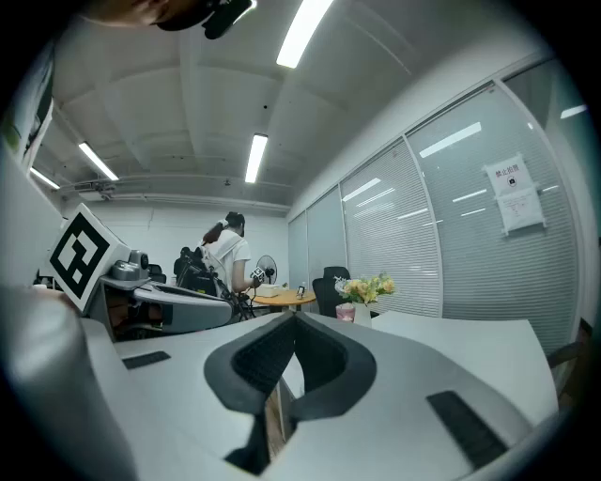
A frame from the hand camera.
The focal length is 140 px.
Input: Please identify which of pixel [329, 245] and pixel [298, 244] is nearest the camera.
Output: pixel [329, 245]
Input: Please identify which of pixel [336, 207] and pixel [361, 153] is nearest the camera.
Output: pixel [361, 153]
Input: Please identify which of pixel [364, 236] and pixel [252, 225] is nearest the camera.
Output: pixel [364, 236]
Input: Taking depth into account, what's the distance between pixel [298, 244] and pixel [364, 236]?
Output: 1.79m
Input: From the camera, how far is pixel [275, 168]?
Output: 3.08m
